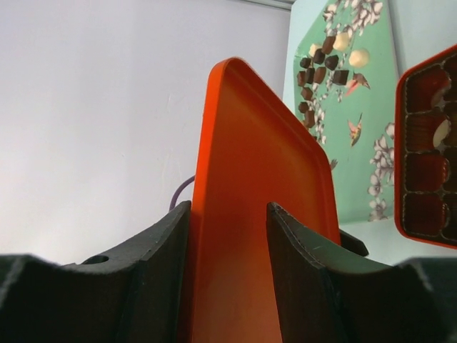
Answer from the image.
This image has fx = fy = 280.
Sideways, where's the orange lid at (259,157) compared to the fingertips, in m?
Right 0.020 meters
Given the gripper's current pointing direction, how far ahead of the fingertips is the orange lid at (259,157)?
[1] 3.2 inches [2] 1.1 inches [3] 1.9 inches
[3] 1.9 inches
